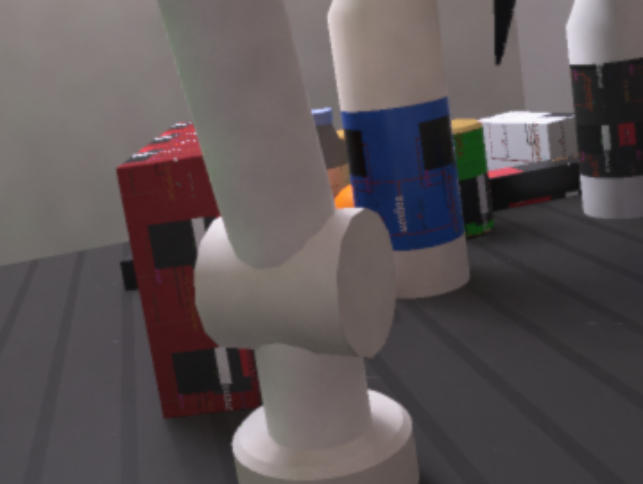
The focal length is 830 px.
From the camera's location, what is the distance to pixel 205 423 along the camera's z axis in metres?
0.514

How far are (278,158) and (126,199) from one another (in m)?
0.174

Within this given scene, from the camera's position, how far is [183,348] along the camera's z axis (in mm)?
514

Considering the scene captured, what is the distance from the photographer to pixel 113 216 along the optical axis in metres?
1.249

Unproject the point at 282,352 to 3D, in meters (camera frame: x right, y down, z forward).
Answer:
(-0.018, 0.050, 0.385)

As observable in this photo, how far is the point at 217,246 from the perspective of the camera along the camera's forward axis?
1.269ft

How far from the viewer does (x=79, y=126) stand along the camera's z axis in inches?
47.52

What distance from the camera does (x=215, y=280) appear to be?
382 mm

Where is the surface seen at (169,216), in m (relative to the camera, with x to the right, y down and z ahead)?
(-0.092, -0.015, 0.493)

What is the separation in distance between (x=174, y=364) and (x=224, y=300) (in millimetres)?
153

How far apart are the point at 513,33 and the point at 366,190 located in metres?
0.771

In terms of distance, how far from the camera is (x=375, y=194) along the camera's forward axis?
66.8 cm

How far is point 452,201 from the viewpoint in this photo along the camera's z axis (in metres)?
0.677

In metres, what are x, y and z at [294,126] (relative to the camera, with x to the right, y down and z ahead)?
(-0.011, -0.049, 0.348)

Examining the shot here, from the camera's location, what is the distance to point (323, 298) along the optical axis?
14.10 inches
